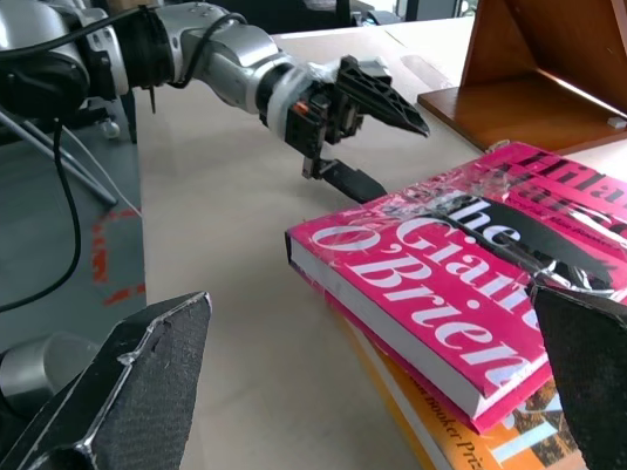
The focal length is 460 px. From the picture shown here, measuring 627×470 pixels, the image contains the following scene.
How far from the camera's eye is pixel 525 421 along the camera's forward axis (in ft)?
0.657

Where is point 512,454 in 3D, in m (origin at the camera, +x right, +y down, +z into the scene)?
(0.085, 0.093, 0.190)

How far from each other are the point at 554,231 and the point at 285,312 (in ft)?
0.573

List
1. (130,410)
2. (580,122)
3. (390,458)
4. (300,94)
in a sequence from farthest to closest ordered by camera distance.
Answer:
(580,122) → (300,94) → (390,458) → (130,410)

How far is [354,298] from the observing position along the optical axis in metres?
0.248

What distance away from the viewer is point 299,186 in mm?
416

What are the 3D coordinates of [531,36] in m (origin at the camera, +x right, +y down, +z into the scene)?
(0.254, -0.231, 0.536)

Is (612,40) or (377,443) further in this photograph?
(612,40)

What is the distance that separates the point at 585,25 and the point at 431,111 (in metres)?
0.165

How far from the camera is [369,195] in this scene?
37.6cm

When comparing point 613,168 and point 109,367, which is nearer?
point 109,367

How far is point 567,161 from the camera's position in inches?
13.48

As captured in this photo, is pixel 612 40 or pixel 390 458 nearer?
pixel 390 458

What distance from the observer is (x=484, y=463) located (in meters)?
0.188

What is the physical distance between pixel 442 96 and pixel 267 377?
409 mm

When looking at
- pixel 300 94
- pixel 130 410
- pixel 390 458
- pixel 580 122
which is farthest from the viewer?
pixel 580 122

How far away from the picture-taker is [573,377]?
8.4 centimetres

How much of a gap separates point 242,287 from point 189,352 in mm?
236

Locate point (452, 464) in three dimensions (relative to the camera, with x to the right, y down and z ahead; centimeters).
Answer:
(5.9, 9.7, 18.9)

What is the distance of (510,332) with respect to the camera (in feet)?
0.696

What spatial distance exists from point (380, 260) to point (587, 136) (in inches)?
13.40

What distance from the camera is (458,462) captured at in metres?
0.189

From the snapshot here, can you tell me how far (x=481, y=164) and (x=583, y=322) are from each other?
0.926 feet
